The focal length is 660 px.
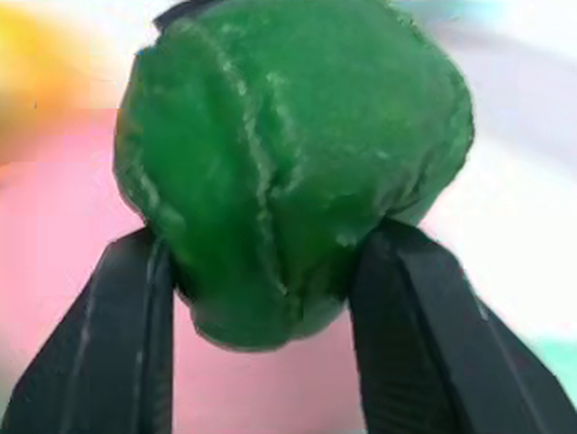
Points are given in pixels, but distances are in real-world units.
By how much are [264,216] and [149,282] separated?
1.5 centimetres

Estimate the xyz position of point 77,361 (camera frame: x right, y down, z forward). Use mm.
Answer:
(-21, 15, 65)

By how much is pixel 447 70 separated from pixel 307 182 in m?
0.029

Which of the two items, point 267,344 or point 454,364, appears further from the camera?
point 267,344

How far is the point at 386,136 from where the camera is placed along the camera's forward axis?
8.2cm

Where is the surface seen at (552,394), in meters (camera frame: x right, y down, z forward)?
(0.026, 0.017, 0.070)

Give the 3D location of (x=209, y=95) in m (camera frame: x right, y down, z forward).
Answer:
(-0.010, -0.015, 0.078)

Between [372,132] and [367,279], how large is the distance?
0.018 metres

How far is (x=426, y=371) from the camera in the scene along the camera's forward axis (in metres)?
0.069

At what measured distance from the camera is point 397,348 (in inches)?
2.95

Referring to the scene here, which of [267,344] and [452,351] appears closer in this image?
[452,351]

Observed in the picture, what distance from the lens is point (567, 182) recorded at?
401 millimetres

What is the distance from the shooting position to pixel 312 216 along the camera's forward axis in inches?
3.11

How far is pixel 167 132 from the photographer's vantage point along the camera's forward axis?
0.265 ft

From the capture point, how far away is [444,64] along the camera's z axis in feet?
0.302

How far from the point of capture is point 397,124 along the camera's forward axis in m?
0.083

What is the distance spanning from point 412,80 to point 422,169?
1.1 centimetres

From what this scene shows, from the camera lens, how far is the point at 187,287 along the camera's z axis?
0.281ft

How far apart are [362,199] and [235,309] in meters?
0.022

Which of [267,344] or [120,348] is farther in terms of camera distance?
[267,344]

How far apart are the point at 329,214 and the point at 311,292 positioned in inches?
0.46
